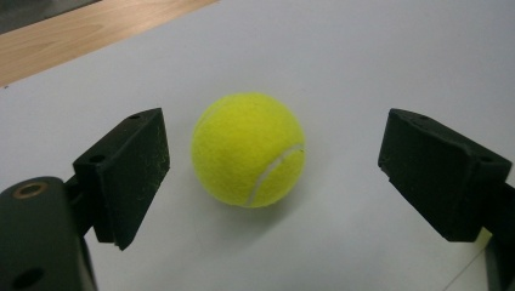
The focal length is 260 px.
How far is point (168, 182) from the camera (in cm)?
17.7
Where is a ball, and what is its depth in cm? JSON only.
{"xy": [248, 148], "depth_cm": 12.4}
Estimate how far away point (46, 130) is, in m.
0.20
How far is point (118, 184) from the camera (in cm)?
7.0
